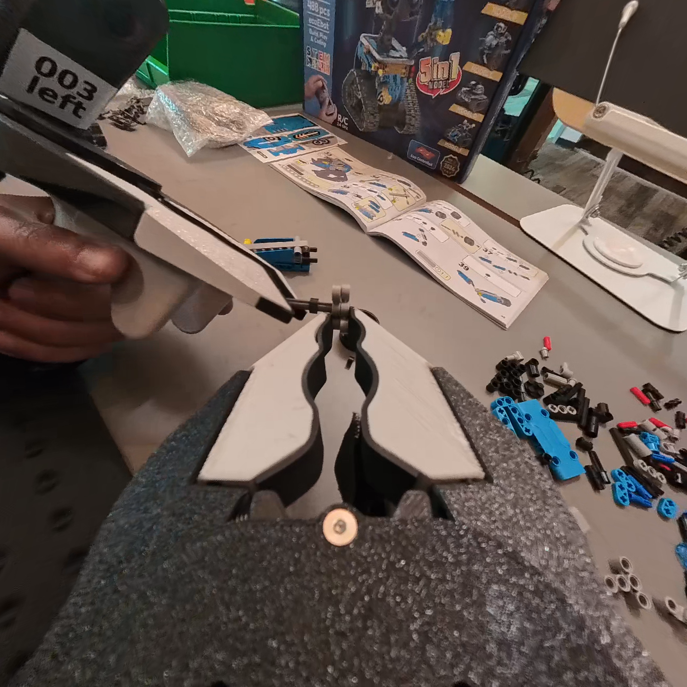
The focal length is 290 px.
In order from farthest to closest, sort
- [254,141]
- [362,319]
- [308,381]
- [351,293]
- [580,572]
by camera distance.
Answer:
[254,141] → [351,293] → [362,319] → [308,381] → [580,572]

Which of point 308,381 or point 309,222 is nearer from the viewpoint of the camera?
point 308,381

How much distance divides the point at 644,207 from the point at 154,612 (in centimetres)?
350.6

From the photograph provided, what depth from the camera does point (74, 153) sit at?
4.80 inches

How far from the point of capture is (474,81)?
1.187 ft

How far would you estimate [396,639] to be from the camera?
0.04 meters

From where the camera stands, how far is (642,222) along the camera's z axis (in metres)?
2.13

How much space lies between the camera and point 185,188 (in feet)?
1.10

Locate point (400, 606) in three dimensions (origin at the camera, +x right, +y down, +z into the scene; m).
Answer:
(0.008, 0.039, 0.043)

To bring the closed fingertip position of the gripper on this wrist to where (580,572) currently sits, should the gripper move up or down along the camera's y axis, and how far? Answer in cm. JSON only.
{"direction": "down", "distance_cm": 5.4}

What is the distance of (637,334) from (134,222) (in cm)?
44.2

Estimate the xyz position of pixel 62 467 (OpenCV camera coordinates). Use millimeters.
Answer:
(-142, 63, 146)

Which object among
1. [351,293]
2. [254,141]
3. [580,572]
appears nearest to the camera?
[580,572]

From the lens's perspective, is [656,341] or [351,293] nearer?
[351,293]

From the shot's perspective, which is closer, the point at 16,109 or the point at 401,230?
the point at 16,109

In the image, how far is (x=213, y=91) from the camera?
0.39m

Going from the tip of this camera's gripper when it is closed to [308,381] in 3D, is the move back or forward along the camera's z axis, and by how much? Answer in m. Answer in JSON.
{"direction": "back", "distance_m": 0.058}

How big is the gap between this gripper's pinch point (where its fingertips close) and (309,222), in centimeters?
22.7

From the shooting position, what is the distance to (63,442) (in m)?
0.15

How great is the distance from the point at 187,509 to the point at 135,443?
5.98 inches

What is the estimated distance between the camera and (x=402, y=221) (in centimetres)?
34.4

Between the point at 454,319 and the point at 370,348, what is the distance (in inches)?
7.92

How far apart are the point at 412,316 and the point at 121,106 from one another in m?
0.52

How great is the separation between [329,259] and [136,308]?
0.673 ft

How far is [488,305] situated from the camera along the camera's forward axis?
0.963ft

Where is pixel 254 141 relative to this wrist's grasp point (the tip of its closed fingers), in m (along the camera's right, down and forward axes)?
(-0.132, -0.286, 0.278)

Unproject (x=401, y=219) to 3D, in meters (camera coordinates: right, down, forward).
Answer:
(0.071, -0.150, 0.350)
